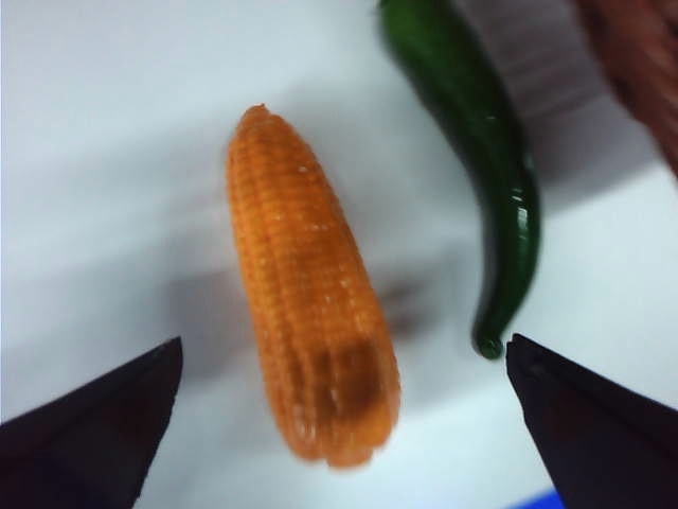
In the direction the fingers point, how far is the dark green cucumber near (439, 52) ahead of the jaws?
0.096 m.
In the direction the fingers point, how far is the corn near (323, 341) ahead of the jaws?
0.028 m.
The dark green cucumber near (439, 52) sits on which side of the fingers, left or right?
Right.
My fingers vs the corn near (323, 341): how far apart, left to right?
Left by 0.008 m.
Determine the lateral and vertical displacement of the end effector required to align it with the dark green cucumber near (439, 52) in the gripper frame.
Right by 0.037 m, then up by 0.080 m.
